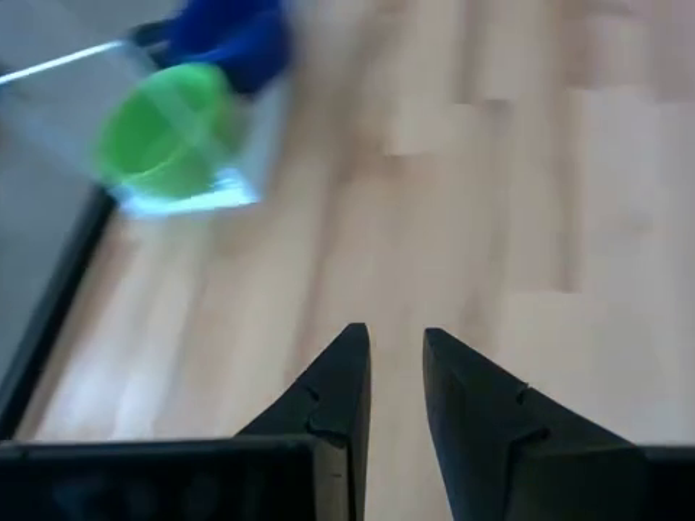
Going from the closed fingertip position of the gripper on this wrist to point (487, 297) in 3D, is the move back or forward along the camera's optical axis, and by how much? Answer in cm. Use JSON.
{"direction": "forward", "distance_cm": 17.3}

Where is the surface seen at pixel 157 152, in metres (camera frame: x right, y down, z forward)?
(-0.175, -0.099, 0.434)

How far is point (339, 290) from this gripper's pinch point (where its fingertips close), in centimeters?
21.4

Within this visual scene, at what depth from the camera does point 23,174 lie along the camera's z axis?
2273 millimetres

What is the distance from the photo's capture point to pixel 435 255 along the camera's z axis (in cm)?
30.8

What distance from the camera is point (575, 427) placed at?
6.2cm

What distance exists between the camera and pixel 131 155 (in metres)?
0.404

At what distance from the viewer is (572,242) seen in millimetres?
278

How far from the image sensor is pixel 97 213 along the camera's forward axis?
44.2 cm

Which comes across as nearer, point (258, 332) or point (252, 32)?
point (258, 332)

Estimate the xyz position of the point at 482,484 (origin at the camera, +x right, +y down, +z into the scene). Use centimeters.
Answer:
(2.0, 3.4, 6.9)

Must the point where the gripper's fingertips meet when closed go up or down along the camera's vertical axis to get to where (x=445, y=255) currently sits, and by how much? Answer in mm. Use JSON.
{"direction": "up", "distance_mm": 23}

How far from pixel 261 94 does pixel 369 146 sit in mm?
131

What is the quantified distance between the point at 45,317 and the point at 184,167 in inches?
7.12

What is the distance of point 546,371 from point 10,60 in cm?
360.0

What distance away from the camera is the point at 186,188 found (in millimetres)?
386

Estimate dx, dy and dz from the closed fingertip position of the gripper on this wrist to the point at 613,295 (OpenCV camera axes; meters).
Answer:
(0.135, 0.000, 0.147)

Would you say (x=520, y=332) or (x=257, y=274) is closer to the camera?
(x=520, y=332)

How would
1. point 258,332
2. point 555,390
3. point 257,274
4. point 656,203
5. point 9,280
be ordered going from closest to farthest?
point 555,390
point 656,203
point 258,332
point 257,274
point 9,280

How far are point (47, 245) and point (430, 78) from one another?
2.047 meters

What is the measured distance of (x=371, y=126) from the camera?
382 mm

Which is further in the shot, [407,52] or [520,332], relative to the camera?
[407,52]

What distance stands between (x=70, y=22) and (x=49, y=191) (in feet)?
4.401

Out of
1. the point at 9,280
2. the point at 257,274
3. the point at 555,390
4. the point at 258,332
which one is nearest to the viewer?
the point at 555,390

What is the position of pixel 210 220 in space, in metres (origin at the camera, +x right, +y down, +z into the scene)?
(-0.116, -0.034, 0.401)

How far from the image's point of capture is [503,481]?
0.062m

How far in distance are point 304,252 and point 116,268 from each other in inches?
7.29
